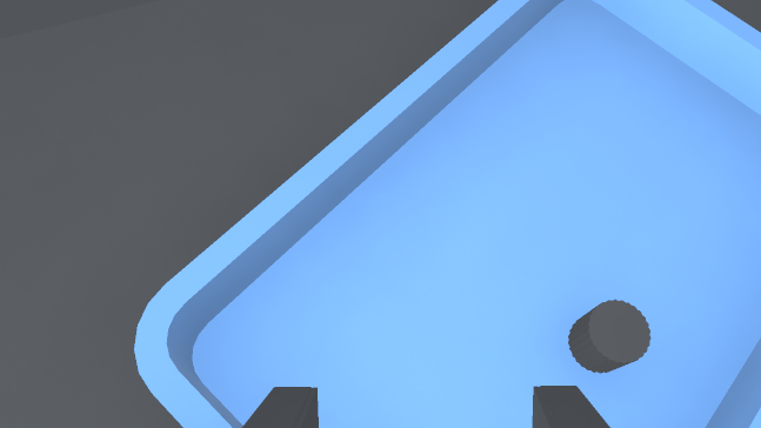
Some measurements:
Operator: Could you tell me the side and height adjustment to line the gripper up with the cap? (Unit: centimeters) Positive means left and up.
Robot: -5.0, 1.1
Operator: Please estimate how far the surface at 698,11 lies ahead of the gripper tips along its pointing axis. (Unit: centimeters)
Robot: 8.5
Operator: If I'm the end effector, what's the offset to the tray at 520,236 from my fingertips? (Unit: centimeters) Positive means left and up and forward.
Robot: -3.1, 3.2, 5.4
